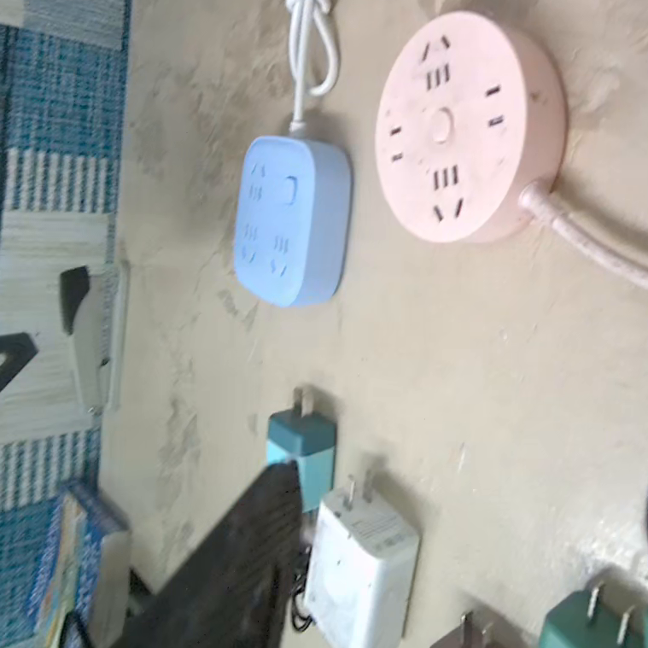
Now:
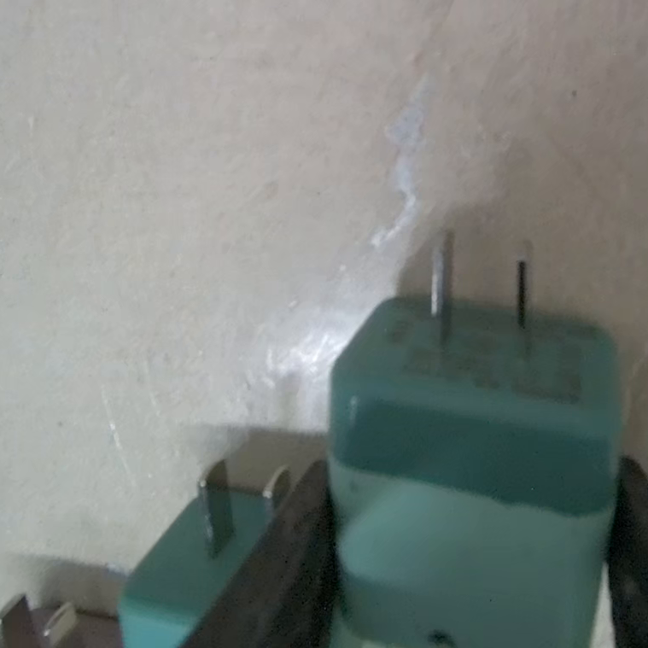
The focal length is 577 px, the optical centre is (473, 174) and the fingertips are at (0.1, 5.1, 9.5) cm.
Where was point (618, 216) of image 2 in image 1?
out of view
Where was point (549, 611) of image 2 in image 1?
out of view
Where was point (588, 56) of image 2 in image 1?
out of view
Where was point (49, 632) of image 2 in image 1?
[485, 632]
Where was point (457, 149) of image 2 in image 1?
out of view
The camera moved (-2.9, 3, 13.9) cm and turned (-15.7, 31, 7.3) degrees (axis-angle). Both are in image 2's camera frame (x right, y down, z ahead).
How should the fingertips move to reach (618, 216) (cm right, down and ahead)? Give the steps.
Same point in image 1: out of view, so can't triangulate
Depth by eye ≈ 9.4 cm
Right of the camera = (x − centre x) × depth / focal length = (618 − 473) × 9.4 / 577 = 2.4 cm
Down from the camera = (y − centre y) × depth / focal length = (216 − 174) × 9.4 / 577 = 0.7 cm
From the fingertips = (right, down, depth) − fingertips = (2.4, 0.7, 9.4) − (0.1, 5.1, 9.5) = (2.3, -4.4, -0.1) cm
Between the fingers? no
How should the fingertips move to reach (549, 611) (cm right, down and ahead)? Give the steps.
Same point in image 1: out of view, so can't triangulate
Depth by eye ≈ 8.0 cm
Right of the camera ≈ 1.0 cm
Down from the camera ≈ 5.7 cm
From the fingertips = (right, down, depth) − fingertips = (1.0, 5.7, 8.0) − (0.1, 5.1, 9.5) = (0.9, 0.6, -1.5) cm
Between the fingers? yes
